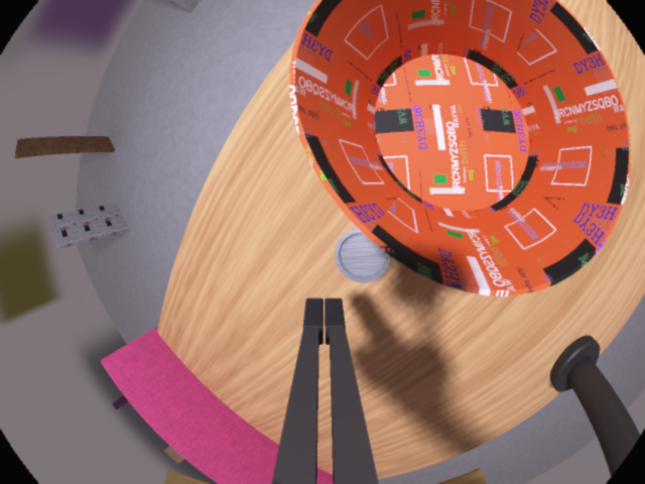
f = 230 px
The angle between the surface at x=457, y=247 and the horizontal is 74 deg.
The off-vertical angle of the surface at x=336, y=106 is 16 deg.
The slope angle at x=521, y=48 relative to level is 74 deg.
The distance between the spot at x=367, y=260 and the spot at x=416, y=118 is 143 mm.
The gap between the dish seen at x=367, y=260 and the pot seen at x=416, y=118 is 43 mm.
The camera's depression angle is 68 deg.
